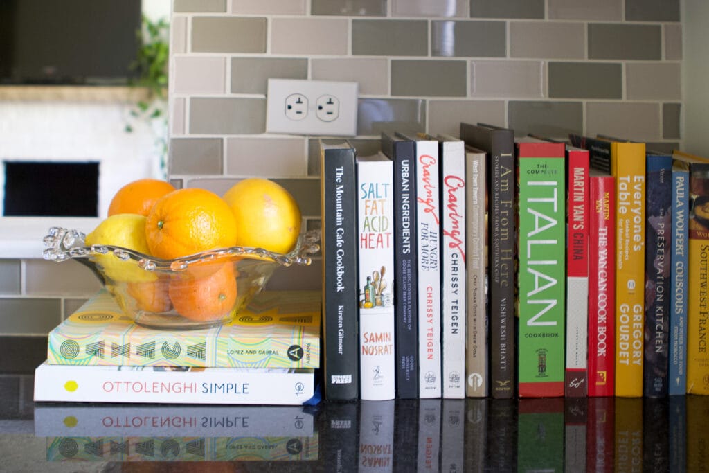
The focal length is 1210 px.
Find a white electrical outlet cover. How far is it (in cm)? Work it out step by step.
Pixel: (311, 107)
Opposite edges: (266, 105), (356, 110)
Apparent size = sqrt((356 - 266)**2 + (110 - 105)**2) = 90 px
Physical size ~ 10.8 cm
Distance from the camera = focal length * physical size / apparent size = 1210 * 10.8 / 90 = 145.2 cm
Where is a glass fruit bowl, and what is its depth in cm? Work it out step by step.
Pixel: (178, 278)
Opposite edges: (45, 259), (306, 265)
Apparent size = sqrt((306 - 45)**2 + (265 - 259)**2) = 261 px
Physical size ~ 26.9 cm
Distance from the camera = focal length * physical size / apparent size = 1210 * 26.9 / 261 = 124.7 cm
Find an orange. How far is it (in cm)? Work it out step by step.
Pixel: (189, 224)
Opposite edges: (145, 231), (233, 217)
Apparent size = sqrt((233 - 145)**2 + (231 - 217)**2) = 89 px
Physical size ~ 8.9 cm
Distance from the camera = focal length * physical size / apparent size = 1210 * 8.9 / 89 = 121.0 cm
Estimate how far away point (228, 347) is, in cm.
120.8
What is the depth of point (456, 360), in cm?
123.6
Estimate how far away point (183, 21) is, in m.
1.458
